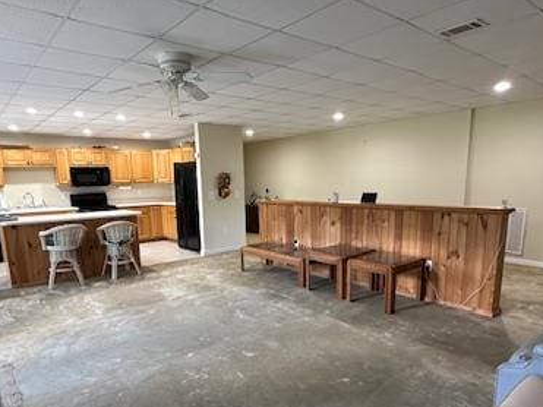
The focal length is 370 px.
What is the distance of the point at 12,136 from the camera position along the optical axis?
7.31 m

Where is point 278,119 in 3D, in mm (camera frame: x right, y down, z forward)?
(110, -1392, 6708)

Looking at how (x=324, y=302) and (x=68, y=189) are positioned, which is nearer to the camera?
(x=324, y=302)

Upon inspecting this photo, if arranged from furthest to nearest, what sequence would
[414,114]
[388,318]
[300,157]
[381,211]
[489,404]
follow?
[300,157]
[414,114]
[381,211]
[388,318]
[489,404]

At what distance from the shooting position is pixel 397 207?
4437 millimetres

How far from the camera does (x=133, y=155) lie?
860 centimetres

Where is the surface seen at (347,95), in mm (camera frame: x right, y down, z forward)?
(968, -1328, 5049)

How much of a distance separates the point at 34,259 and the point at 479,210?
18.4 feet

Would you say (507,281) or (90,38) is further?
(507,281)

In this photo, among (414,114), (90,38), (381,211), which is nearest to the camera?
(90,38)

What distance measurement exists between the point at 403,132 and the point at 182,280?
494 centimetres

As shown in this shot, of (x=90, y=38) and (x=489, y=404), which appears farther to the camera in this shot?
(x=90, y=38)

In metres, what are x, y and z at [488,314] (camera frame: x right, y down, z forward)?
(2.17, 1.14, 3.68)

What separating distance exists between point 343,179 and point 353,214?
362 cm

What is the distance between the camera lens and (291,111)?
604cm

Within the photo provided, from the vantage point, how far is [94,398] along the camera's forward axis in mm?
2239

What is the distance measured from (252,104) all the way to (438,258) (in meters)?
3.13

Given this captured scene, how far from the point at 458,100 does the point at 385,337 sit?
393cm

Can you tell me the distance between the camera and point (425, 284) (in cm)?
421

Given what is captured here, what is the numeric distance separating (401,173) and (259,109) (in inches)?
129

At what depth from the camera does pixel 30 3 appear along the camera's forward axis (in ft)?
7.52

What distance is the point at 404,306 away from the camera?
398 cm

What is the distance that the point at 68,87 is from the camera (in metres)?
4.07
